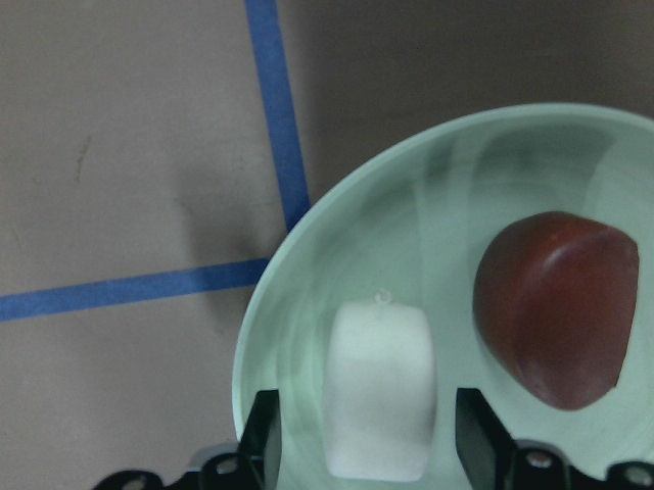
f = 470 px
Q: Depth to the point at (438, 472), please. Tell me briefly.
A: It's about 20.1 centimetres away.
Q: What's the z-distance of the point at (618, 319) from the camera? Tell me briefly.
A: Somewhere near 14.4 centimetres.
Q: In this image, is the point at (607, 180) over 30 centimetres away from the camera?
A: no
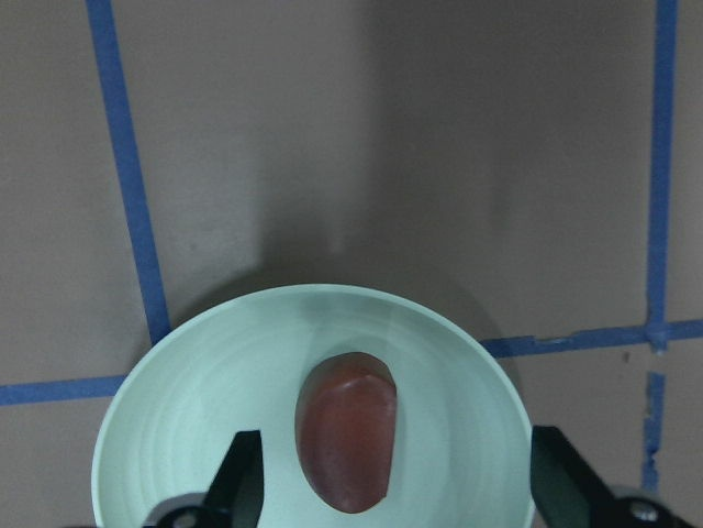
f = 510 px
Q: Depth to the point at (280, 310), please. Tell me briefly.
A: It's about 22.2 centimetres away.
Q: What's the z-distance of the point at (310, 327) from the camera? Tell me briefly.
A: Somewhere near 23.2 centimetres.
Q: In this image, is the point at (393, 287) over 60 centimetres away from the camera?
A: no
